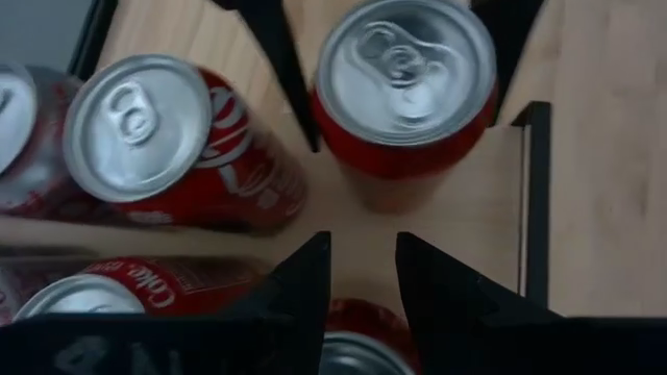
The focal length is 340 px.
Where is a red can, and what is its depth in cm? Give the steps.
Position in the image: (43, 194)
Edges: (55, 72), (55, 219)
Span in the image = 219 - 72 = 147 px
Physical span ~ 5.9 cm
Depth = focal length * physical span / span in the image = 340 * 5.9 / 147 = 13.6 cm
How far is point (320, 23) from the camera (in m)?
0.413
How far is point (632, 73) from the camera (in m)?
0.351
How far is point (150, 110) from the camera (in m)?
0.113
